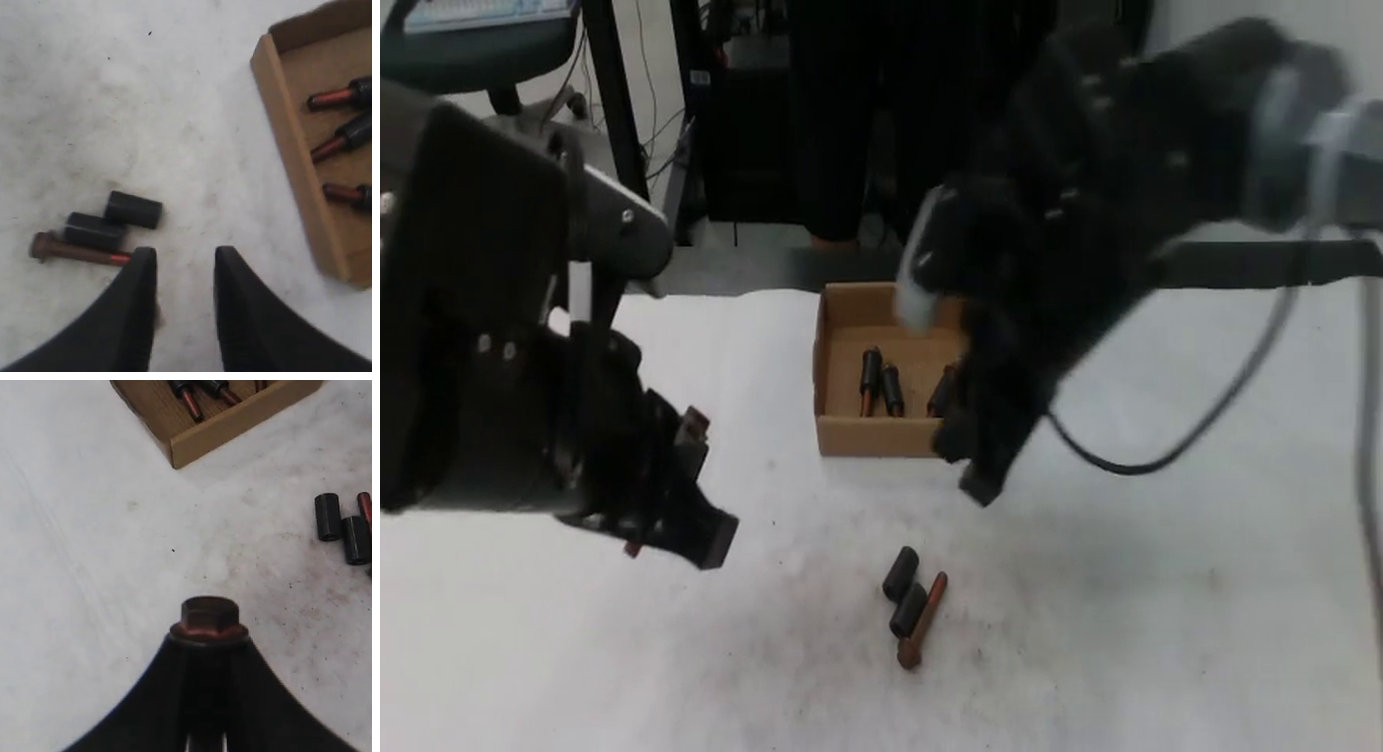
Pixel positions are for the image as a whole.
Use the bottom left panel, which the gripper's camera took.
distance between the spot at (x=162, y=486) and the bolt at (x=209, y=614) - 10.3in
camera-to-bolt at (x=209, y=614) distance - 4.1in
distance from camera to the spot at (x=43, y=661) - 12.4in
